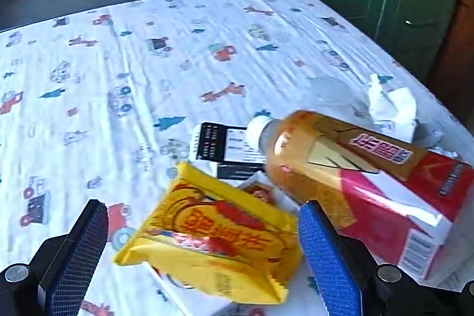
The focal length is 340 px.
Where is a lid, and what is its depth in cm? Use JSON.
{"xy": [256, 127], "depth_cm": 27.0}
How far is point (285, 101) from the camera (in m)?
0.368
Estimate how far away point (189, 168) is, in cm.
22.3
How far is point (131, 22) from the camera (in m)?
0.516
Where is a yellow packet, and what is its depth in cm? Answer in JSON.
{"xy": [232, 263], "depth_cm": 15.3}
